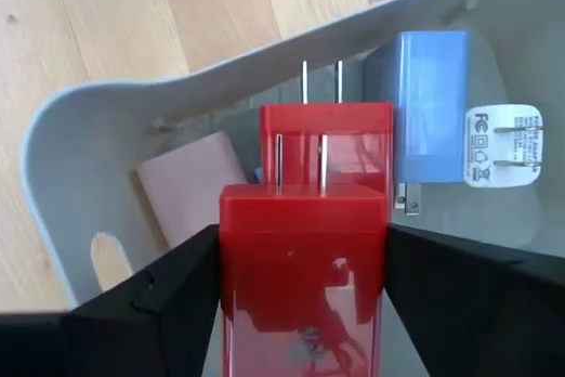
Input: Working leftmost-first in the camera view, which should be grasped before the other, the white plug or the tan block at (189, 182)?
(1) the white plug
(2) the tan block
Output: (2)
Input: Suppose the white plug gets bumped rightward in the photo. Does that move it toward the centre?
(1) yes
(2) no
Output: (2)
Input: In pixel coordinates with the origin at the top-left and y increasing downward, which has the larger y value: the blue block at (434, 87) or the white plug?
(1) the white plug
(2) the blue block
Output: (1)
Input: If a robot mixed up left and right and fetched what it thought was the right one of the red plug block at (305, 262) and the tan block at (189, 182) in this image, which would it bring, the red plug block at (305, 262) or the tan block at (189, 182)?
(1) the tan block
(2) the red plug block
Output: (1)
Input: Does nudging the red plug block at (305, 262) toward the left edge of the picture mean closing in on the blue block at (434, 87) sideways?
(1) yes
(2) no
Output: (2)
